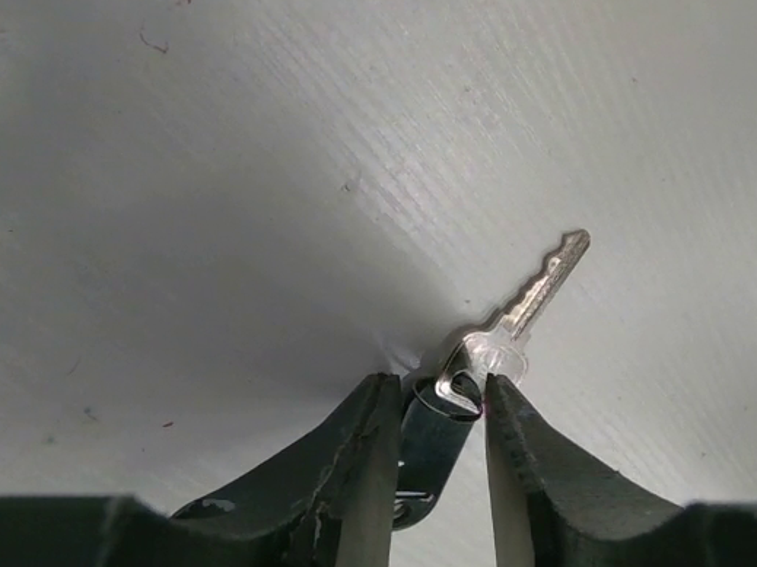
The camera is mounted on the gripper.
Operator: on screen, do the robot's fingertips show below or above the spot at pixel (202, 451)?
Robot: Above
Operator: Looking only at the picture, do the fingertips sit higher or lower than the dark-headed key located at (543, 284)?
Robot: Lower
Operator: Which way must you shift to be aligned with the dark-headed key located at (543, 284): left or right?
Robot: Right
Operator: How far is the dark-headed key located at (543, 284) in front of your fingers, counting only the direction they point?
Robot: About 0.021 metres
